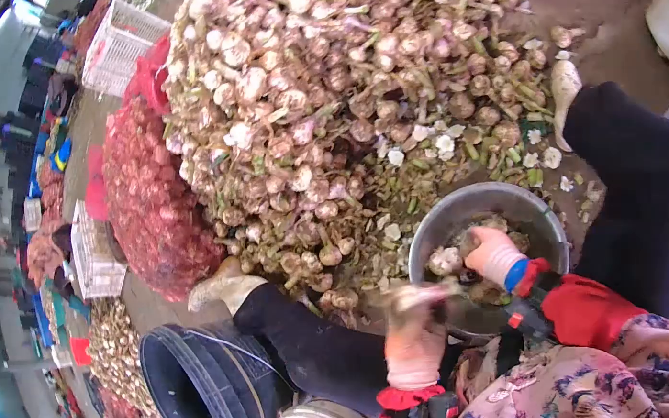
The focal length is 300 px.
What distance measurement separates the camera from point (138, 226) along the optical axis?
73.3 centimetres

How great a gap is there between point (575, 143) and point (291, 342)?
720 mm

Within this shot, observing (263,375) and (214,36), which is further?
(263,375)

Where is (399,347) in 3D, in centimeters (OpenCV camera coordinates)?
(7.7, 18.1, 34.8)

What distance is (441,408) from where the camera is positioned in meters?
0.29

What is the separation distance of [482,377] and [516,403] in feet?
0.33

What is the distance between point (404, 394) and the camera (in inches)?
12.68

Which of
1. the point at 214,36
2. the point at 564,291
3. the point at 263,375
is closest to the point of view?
the point at 564,291

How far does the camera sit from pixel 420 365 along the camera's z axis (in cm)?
34.0

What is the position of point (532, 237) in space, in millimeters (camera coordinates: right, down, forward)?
(434, 70, 549)

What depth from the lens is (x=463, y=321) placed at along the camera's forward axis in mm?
625

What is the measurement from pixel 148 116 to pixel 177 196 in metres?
0.27

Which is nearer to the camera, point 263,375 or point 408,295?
point 408,295

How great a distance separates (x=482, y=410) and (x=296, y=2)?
0.70 meters

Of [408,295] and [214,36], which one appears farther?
[214,36]

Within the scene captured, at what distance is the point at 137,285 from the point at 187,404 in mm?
947

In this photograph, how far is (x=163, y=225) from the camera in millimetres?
721

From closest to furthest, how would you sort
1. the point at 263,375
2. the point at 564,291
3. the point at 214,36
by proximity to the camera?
the point at 564,291 → the point at 214,36 → the point at 263,375

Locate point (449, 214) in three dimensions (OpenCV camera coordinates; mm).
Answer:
(236, 12, 580)

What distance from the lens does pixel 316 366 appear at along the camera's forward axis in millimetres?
527

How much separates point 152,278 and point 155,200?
285 mm

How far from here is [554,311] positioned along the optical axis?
0.28 meters

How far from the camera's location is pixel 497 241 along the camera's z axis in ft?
1.28
